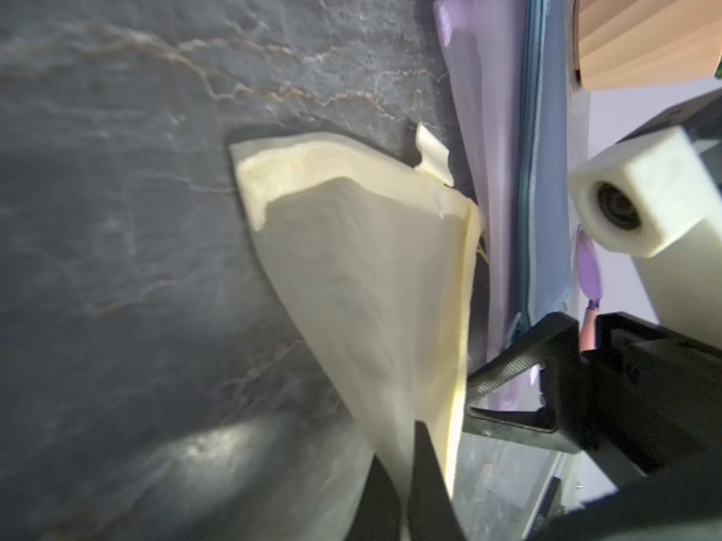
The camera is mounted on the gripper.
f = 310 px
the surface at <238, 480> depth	8.2 centimeters
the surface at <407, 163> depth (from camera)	11.7 centimeters
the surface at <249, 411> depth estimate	8.2 centimeters
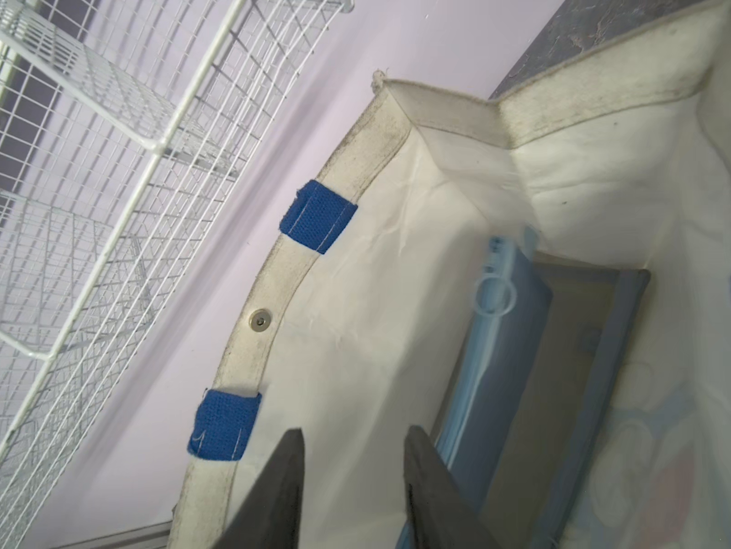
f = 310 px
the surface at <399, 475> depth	31.2 centimeters
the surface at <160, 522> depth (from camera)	56.0 centimeters
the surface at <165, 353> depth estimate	36.3 centimeters
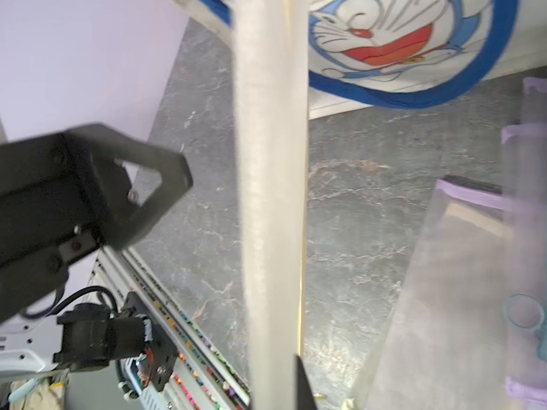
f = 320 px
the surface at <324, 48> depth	24.4 centimeters
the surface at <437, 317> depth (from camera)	28.3 centimeters
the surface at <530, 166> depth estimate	25.8 centimeters
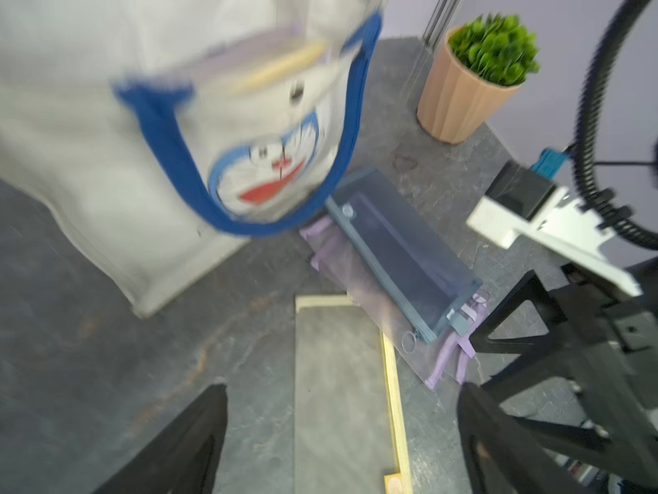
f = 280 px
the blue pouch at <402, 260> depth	37.7 centimeters
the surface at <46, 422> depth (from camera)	24.5 centimeters
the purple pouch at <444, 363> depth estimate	33.6 centimeters
